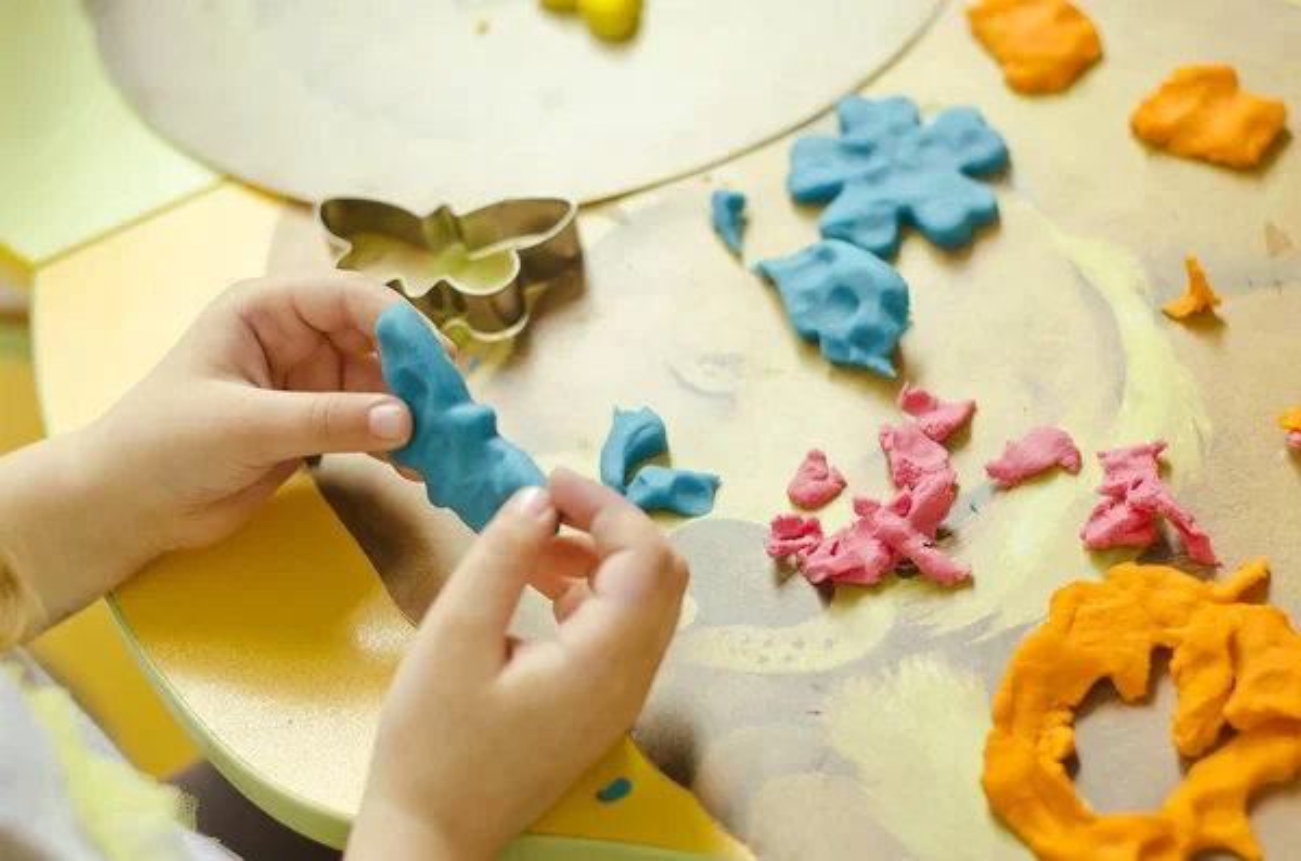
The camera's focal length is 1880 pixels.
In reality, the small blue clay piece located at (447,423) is 25 millimeters wide.
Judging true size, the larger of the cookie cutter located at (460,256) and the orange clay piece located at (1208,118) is the cookie cutter.
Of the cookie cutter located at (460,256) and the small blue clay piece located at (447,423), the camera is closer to the small blue clay piece.
